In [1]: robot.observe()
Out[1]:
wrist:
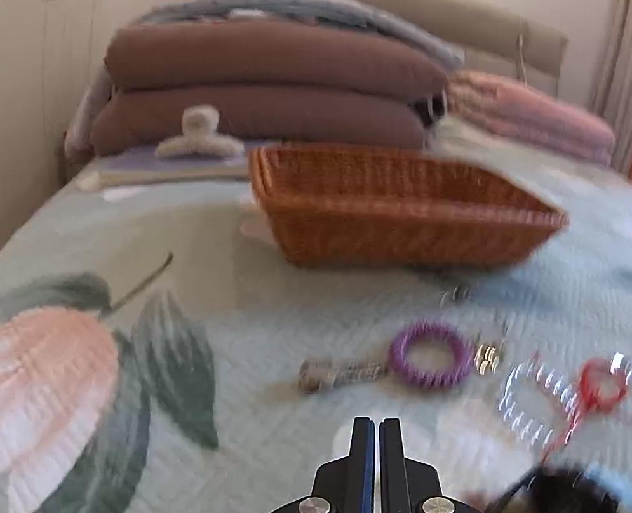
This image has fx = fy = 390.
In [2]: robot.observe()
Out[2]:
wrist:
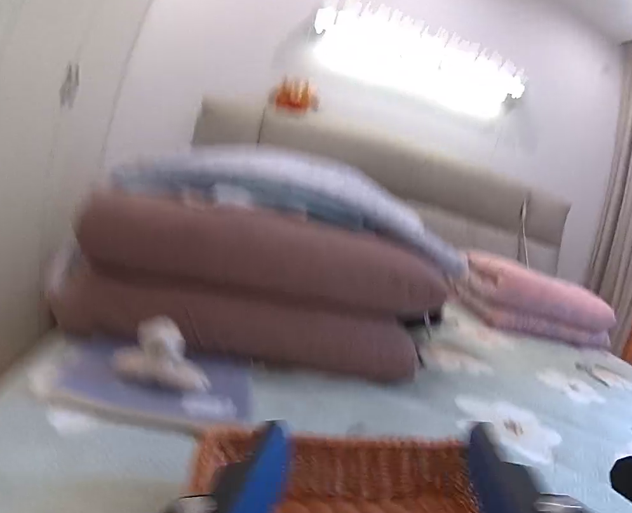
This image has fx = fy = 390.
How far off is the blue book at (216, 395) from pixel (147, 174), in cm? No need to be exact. 42 centimeters.
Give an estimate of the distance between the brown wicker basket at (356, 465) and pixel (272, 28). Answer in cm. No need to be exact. 196 centimeters.
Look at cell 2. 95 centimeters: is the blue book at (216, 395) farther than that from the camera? No.
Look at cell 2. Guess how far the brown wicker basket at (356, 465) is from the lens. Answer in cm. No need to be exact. 32 centimeters.
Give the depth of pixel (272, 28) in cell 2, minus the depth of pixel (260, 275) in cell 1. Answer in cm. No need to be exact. 142 centimeters.
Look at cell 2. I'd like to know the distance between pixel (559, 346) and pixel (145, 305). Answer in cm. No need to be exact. 128 centimeters.
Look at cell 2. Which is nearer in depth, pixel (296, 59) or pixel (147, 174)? Pixel (147, 174).
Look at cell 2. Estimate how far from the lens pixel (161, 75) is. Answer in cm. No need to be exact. 171 centimeters.
